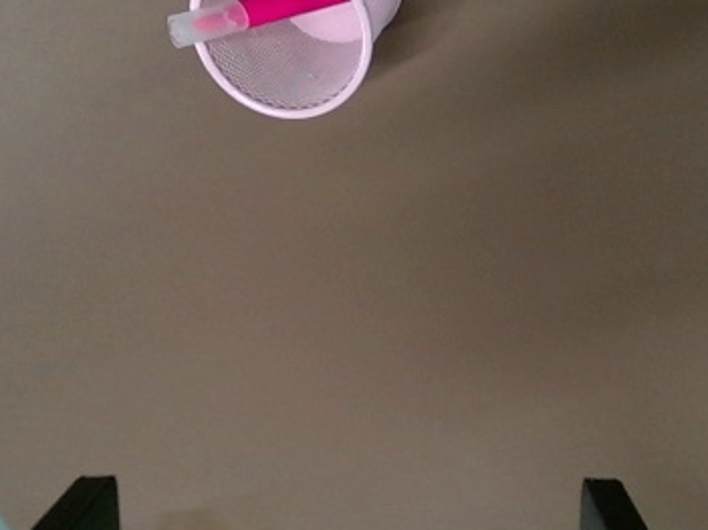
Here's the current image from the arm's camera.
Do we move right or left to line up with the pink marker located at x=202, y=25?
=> It's left for the pink marker located at x=202, y=25.
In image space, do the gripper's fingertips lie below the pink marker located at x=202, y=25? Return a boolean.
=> True.
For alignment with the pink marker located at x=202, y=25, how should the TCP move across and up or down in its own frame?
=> Move the gripper 3.2 inches left and 4.9 inches up.
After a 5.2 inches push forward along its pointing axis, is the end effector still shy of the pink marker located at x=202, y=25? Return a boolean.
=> True
